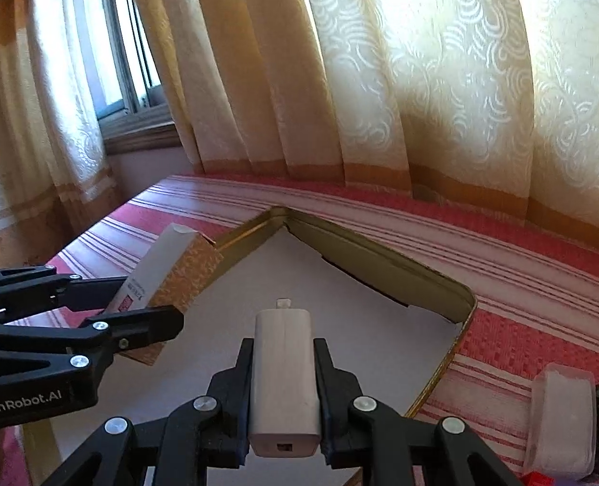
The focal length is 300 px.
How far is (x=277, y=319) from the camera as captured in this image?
0.330 feet

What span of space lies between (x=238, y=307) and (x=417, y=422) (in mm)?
185

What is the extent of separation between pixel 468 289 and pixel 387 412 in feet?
0.41

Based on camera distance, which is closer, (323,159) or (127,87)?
(323,159)

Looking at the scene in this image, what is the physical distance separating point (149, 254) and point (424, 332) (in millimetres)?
189

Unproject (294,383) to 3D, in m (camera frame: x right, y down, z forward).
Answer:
(-0.001, 0.042, 0.080)

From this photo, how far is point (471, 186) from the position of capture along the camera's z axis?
0.32 metres

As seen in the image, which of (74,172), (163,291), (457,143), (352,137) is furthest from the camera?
(74,172)

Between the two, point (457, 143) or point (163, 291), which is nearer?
point (163, 291)

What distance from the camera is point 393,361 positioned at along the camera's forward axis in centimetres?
17.9

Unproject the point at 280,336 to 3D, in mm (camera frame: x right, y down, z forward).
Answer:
(-6, 31, 95)

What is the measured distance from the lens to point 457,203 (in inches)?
13.54

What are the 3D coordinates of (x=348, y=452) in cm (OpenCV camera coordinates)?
(1.4, 5.3, 6.1)

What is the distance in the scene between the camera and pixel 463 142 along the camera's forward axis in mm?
294

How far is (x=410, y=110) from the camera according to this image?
1.071 feet

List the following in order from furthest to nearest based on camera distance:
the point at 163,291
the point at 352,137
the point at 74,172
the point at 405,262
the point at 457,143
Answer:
the point at 74,172, the point at 352,137, the point at 457,143, the point at 405,262, the point at 163,291

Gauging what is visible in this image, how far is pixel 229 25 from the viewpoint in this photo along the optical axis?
0.32 meters

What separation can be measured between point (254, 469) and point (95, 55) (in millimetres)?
1088

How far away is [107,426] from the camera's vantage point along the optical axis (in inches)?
2.13

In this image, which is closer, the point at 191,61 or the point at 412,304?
the point at 412,304

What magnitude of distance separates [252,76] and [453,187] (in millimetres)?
308

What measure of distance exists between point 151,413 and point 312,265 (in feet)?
0.59

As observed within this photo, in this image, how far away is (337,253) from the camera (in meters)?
0.25
